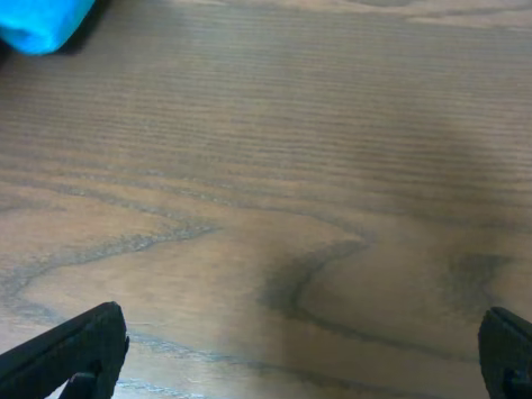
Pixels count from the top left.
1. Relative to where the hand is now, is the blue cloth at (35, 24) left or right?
Left, as far as I can tell.
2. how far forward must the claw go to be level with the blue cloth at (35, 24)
Roughly 17.4 cm ahead of the tips.
